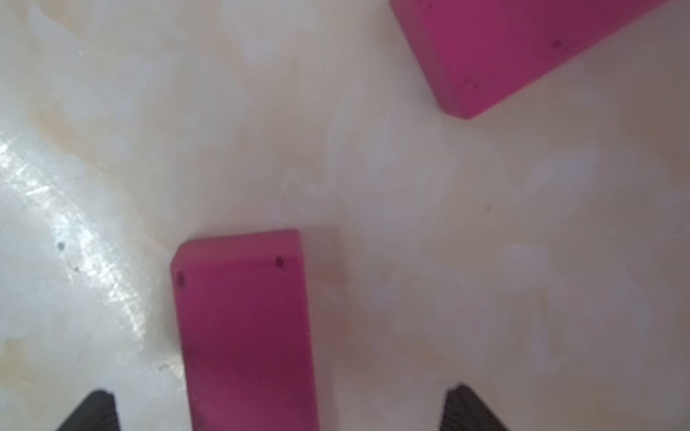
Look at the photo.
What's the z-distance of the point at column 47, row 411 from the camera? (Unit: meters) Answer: 0.119 m
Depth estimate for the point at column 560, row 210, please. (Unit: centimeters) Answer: 12.6 cm
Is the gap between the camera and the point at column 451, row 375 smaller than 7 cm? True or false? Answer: false
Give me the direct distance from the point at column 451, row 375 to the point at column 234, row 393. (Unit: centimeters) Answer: 5.7 cm
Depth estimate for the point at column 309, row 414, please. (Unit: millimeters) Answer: 113 mm
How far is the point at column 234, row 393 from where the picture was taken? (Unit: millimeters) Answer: 108 mm
